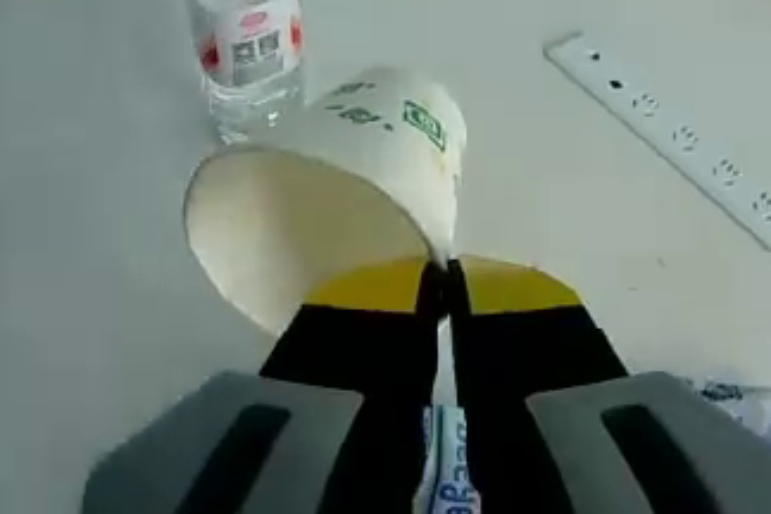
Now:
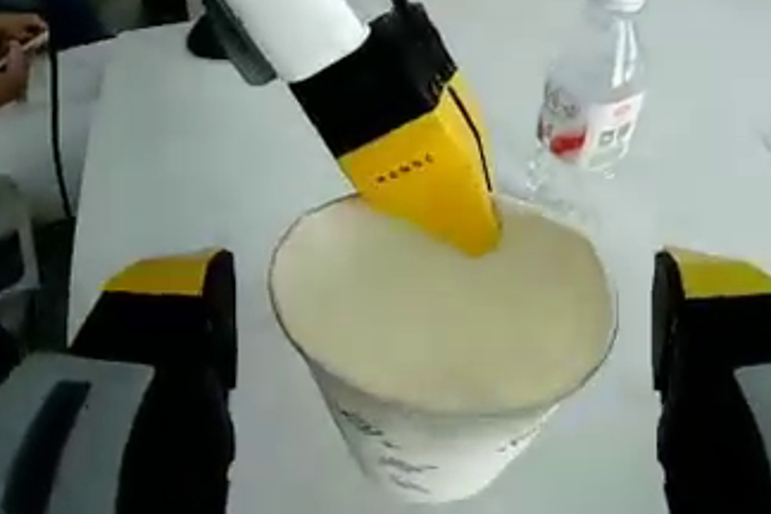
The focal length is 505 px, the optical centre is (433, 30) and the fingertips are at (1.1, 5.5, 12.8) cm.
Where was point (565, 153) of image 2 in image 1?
[210, 69]
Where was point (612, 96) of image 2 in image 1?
[240, 1]
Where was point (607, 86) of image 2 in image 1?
out of view
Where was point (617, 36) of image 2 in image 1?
out of view
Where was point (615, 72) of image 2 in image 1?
out of view
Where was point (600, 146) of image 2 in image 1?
[240, 61]
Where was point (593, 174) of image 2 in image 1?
[249, 94]
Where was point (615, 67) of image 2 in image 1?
out of view
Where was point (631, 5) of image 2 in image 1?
out of view
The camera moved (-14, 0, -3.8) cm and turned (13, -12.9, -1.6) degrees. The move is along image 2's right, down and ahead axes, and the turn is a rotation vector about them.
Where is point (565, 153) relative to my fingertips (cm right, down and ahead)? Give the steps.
In image 1: (210, 69)
Lens distortion: too large to triangulate
Depth ≈ 29.1 cm
Right of the camera ≈ 7.9 cm
Down from the camera ≈ 7.5 cm
Offset = (right, down, depth) - fingertips = (7.9, 7.5, 29.1) - (1.1, 5.5, 12.8) = (6.8, 2.0, 16.3) cm
Between the fingers? no
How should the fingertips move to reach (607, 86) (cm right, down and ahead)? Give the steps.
In image 1: out of view, so can't triangulate
Depth ≈ 27.3 cm
Right of the camera ≈ 9.9 cm
Down from the camera ≈ 3.2 cm
Offset = (right, down, depth) - fingertips = (9.9, 3.2, 27.3) - (1.1, 5.5, 12.8) = (8.8, -2.3, 14.5) cm
Between the fingers? no
